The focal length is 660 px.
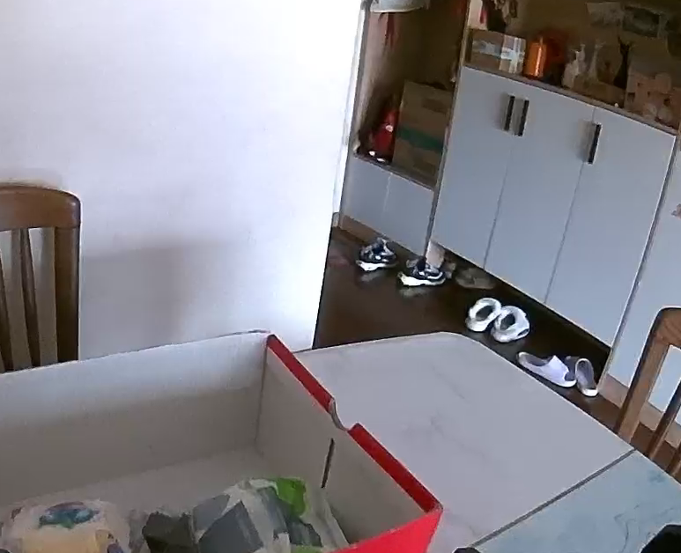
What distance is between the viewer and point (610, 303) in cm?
226.9

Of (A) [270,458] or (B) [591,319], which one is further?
(B) [591,319]

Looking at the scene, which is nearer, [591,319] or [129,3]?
[129,3]

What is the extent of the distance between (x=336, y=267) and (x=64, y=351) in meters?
1.926

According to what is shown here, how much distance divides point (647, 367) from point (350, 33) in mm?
881

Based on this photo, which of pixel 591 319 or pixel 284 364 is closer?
pixel 284 364

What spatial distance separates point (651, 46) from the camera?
229.6 cm

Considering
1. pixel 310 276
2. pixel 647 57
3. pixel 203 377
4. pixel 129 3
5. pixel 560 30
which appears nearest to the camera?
pixel 203 377

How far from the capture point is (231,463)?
509 millimetres

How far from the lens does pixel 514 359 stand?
240.6cm

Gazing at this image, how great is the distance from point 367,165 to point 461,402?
263.2cm

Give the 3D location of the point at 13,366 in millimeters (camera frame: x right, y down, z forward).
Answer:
(-595, 152, 1093)

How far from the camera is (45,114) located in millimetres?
1031

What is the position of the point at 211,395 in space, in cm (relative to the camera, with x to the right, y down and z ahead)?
(-9.7, 9.0, 48.8)

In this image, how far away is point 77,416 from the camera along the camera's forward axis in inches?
16.77

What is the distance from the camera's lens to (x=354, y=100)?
3.169m

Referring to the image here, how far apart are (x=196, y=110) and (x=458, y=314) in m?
1.799

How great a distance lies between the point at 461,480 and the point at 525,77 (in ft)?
7.303

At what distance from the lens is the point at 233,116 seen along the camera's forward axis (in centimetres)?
126.7

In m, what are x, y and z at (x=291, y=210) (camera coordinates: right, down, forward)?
(-0.106, -0.145, 1.447)

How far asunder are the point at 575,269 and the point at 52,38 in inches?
77.71

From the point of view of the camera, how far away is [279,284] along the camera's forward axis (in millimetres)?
1510

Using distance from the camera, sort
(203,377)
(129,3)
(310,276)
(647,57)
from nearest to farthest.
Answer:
1. (203,377)
2. (129,3)
3. (310,276)
4. (647,57)
